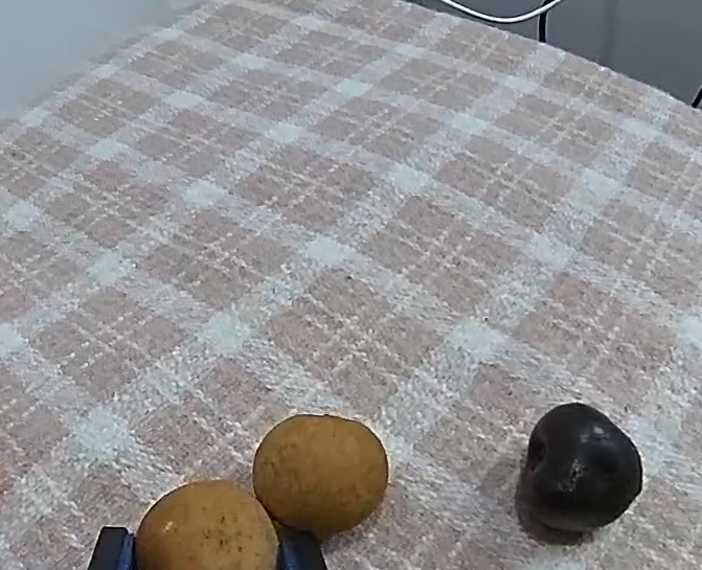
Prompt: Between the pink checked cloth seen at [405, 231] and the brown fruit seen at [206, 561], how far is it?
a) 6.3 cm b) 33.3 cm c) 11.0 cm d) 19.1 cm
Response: c) 11.0 cm

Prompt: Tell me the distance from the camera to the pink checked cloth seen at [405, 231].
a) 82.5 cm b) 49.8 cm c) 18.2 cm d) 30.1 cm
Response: c) 18.2 cm

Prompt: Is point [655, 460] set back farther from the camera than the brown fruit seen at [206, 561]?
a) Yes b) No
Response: a) Yes

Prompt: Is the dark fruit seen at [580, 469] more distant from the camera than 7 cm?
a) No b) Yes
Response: b) Yes

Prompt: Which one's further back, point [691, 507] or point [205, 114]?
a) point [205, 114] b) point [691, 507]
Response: a) point [205, 114]

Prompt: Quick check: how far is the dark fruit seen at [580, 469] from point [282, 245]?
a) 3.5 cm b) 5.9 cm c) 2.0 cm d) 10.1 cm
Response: d) 10.1 cm

